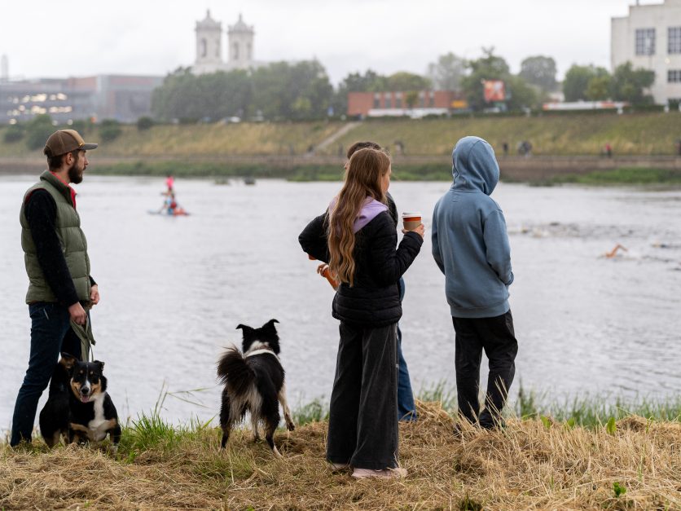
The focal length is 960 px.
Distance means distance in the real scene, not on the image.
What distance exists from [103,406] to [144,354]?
28.5ft

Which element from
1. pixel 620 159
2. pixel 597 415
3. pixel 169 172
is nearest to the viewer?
pixel 597 415

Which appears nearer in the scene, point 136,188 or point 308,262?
point 308,262

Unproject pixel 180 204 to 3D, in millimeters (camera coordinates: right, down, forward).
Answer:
(-7923, -2540, 47567)

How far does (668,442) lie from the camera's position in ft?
21.2

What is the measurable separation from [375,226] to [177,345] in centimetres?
1046

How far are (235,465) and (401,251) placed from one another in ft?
5.53

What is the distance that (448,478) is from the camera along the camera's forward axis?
5.71 m

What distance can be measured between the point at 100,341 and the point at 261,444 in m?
9.78

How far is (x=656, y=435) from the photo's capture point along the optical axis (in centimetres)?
668

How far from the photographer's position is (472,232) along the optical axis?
648 cm

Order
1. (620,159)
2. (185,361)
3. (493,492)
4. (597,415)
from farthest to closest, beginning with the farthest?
(620,159) > (185,361) > (597,415) > (493,492)

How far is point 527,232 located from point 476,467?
27077 mm

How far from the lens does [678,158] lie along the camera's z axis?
57.8 m

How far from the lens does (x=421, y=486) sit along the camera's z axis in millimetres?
5537

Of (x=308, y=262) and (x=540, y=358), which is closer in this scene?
(x=540, y=358)

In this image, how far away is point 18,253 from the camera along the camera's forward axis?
2853 cm

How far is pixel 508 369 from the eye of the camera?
660 centimetres

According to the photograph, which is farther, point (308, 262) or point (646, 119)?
point (646, 119)

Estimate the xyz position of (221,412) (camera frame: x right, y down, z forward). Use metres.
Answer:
(-0.76, 1.00, 6.14)

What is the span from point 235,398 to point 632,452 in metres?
2.46

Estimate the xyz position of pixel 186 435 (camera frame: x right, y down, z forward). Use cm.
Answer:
(-112, 132, 704)

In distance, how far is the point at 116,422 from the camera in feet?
20.7
